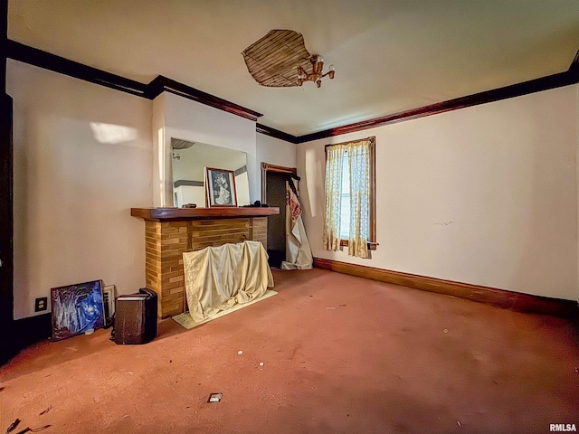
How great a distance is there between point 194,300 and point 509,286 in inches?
151

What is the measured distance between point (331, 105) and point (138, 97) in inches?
97.4

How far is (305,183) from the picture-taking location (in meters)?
5.03

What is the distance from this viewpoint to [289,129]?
4.60 m

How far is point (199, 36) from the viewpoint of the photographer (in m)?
2.03

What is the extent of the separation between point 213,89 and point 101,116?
4.14 ft

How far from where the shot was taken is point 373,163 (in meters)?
4.07

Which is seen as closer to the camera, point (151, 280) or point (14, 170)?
point (14, 170)

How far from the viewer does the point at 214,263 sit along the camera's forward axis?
2932 mm

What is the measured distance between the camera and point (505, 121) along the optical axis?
2.98 m

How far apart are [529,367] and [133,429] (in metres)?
2.75

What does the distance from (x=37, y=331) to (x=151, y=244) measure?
3.89 ft

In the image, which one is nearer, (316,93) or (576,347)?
(576,347)

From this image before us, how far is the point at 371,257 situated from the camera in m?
4.14

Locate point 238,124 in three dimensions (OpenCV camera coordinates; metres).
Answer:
(-0.76, -1.37, 3.54)

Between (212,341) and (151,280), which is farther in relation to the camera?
(151,280)

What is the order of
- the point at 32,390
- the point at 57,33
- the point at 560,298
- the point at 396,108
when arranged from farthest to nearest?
the point at 396,108 → the point at 560,298 → the point at 57,33 → the point at 32,390

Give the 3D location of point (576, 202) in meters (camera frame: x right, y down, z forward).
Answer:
(3.15, -0.16, 2.62)

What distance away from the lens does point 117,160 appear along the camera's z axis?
8.82 feet

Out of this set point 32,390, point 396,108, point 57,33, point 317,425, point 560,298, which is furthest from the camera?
point 396,108

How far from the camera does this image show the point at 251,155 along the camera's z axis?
3.74m

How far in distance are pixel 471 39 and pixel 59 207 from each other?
4085 mm

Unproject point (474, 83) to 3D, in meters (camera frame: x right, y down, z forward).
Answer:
(2.21, -1.59, 2.85)
